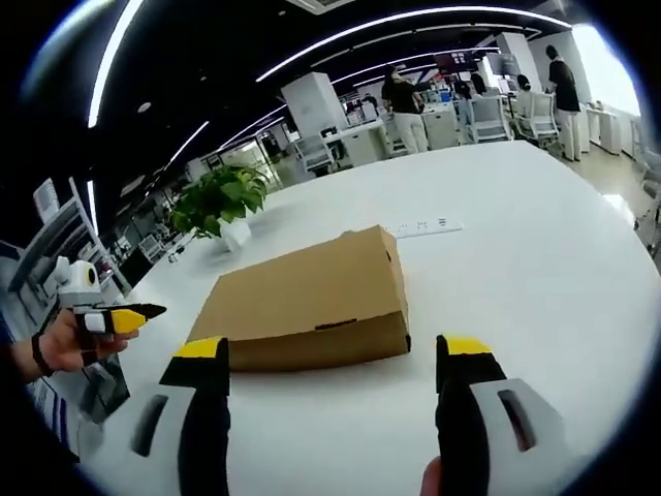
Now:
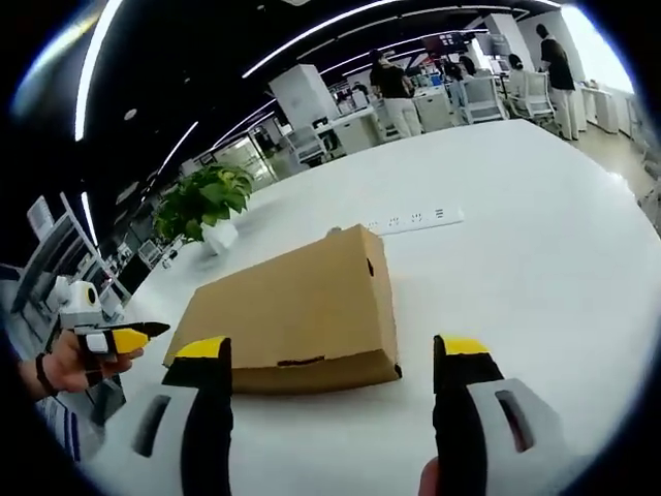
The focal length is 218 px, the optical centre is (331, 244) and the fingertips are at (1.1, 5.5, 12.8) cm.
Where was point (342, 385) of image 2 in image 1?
[353, 359]
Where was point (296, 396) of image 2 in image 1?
[309, 371]
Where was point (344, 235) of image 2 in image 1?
[359, 234]
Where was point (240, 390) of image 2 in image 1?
[254, 368]
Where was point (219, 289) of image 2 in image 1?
[242, 278]
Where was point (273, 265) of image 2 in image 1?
[293, 257]
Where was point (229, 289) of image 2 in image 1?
[252, 278]
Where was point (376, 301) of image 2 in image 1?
[394, 282]
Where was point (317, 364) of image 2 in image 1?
[340, 328]
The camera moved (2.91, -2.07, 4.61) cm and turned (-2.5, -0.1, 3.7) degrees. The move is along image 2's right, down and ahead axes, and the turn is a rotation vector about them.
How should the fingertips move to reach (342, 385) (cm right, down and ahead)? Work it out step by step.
Match in image 1: (353, 359)
Lens distortion: too large to triangulate
Depth ~ 17.6 cm
Right of the camera ~ 1.0 cm
Down from the camera ~ 13.5 cm
Offset = (right, down, depth) - fingertips = (1.0, 13.5, 17.6) - (1.1, 5.5, 12.8) = (-0.1, 8.0, 4.8) cm
If I closed now, would that point be between the fingertips? no
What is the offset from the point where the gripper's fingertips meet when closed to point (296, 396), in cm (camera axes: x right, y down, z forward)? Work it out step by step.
Match in image 1: (309, 371)
Lens distortion: too large to triangulate
Depth ~ 20.3 cm
Right of the camera ~ -3.9 cm
Down from the camera ~ 17.4 cm
Offset = (right, down, depth) - fingertips = (-3.9, 17.4, 20.3) - (1.1, 5.5, 12.8) = (-5.0, 11.9, 7.5) cm
If I closed now, would that point be between the fingertips? no
